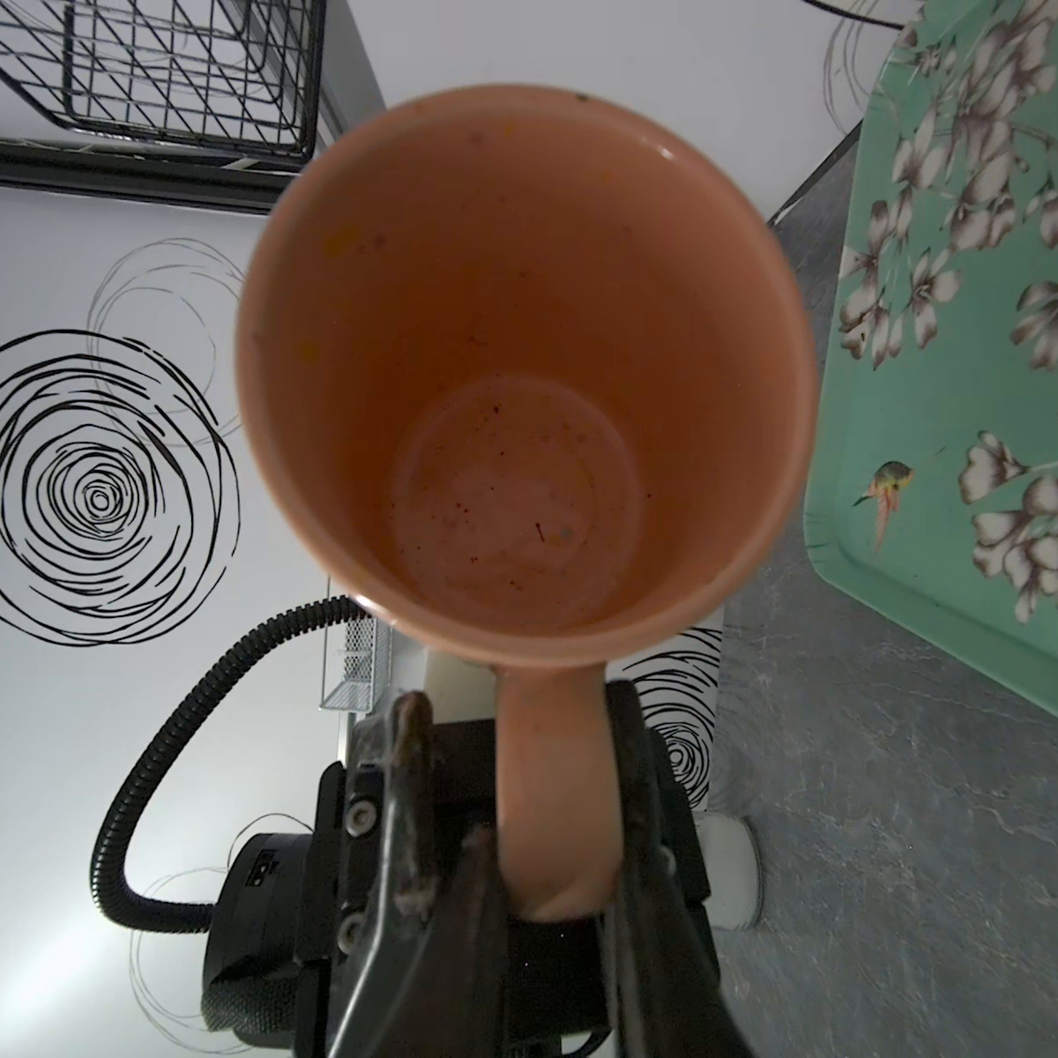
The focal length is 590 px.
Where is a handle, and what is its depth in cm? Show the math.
Pixel: (556, 769)
Edges: (496, 796), (618, 791)
Apparent size = √((618 - 496)² + (796 - 791)²) = 122 px
Actual size ≈ 1.7 cm
Depth = focal length · actual size / apparent size = 590 · 1.7 / 122 = 8.2 cm
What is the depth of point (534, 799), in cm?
7.9
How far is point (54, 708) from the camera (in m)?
0.641
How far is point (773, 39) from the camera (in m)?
0.404
